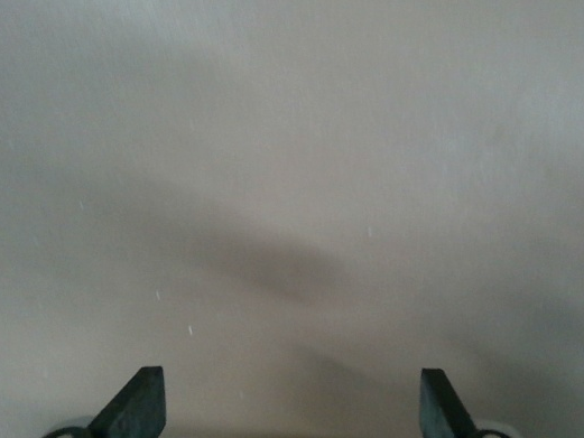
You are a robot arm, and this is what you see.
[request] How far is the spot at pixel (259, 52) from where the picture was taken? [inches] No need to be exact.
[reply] 8 in
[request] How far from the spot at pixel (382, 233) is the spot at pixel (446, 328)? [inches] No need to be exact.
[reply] 3 in
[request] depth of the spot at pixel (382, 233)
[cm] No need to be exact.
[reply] 22 cm
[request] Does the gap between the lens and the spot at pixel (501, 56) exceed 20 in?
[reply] no
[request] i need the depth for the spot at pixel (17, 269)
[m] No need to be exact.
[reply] 0.23 m
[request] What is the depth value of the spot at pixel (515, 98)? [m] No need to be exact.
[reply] 0.20 m
